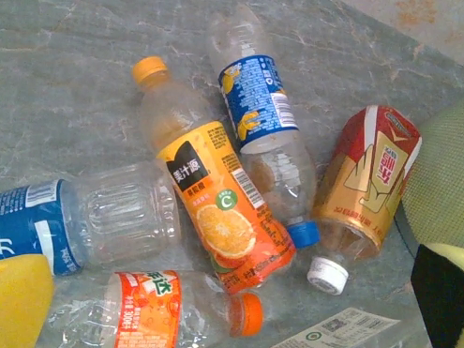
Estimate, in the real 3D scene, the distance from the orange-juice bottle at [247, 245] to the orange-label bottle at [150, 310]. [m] Roughly 0.079 m in a straight line.
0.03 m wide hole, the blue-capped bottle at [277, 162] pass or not no
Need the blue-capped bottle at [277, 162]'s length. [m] close to 0.226 m
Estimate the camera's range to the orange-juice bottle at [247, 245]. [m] 0.267 m.
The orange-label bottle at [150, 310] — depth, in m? That's 0.235 m.
